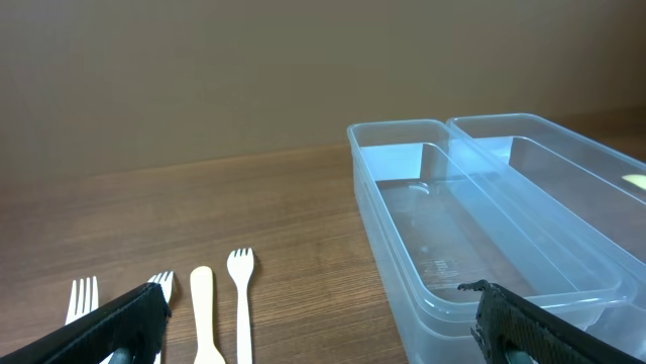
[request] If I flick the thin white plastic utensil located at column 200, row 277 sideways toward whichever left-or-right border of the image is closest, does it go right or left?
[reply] left
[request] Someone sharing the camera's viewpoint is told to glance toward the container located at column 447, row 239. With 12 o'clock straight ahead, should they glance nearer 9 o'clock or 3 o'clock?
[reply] 3 o'clock
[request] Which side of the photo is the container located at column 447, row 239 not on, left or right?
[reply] left
